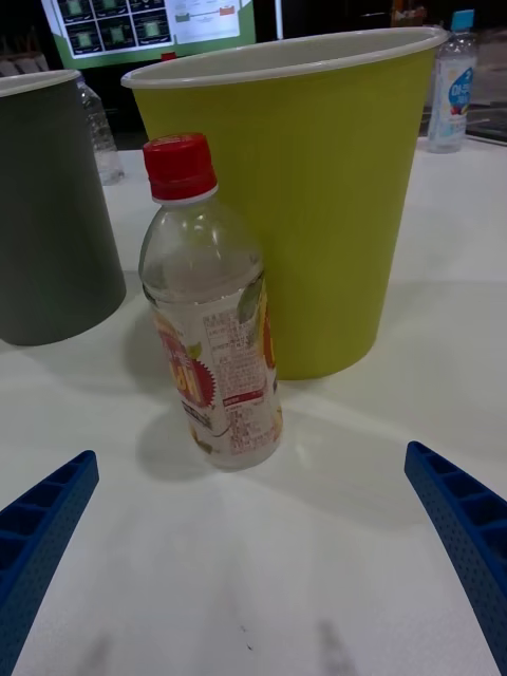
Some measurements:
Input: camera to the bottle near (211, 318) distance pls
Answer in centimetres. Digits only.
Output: 21.2
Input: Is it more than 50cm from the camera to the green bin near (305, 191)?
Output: No.
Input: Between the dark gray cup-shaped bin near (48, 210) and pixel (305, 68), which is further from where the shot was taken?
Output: dark gray cup-shaped bin near (48, 210)
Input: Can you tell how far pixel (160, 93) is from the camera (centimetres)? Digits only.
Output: 21.8
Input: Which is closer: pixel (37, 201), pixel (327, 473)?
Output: pixel (327, 473)
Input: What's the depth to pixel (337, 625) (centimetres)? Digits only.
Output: 20.8
